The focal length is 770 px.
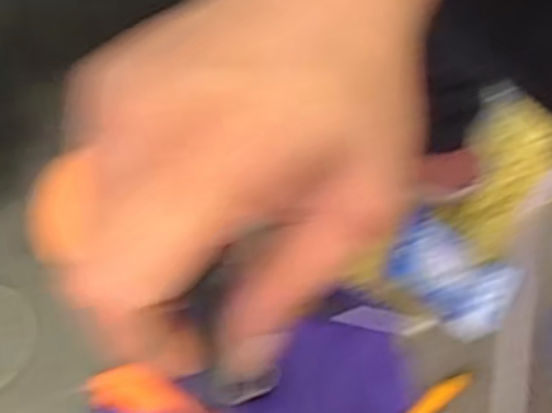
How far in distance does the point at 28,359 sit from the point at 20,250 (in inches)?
4.41

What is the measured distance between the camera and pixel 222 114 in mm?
173

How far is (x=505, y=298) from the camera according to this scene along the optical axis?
2.452 ft

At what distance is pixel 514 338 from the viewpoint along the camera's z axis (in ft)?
2.391

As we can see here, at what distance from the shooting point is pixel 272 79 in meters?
0.180

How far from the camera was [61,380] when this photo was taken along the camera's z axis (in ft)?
2.404

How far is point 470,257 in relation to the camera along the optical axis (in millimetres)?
772

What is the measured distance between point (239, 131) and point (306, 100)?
0.020m

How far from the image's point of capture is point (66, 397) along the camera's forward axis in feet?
2.380

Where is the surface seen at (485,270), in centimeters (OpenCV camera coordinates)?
(20.6, 6.2, 76.5)

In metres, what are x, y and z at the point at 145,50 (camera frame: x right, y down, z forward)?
(-0.034, -0.041, 0.196)

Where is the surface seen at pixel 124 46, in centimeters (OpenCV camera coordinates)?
(-4.0, -4.3, 20.0)

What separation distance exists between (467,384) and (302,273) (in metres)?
0.557

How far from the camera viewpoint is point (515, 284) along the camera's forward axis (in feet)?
2.467

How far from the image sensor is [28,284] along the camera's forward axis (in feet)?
2.552
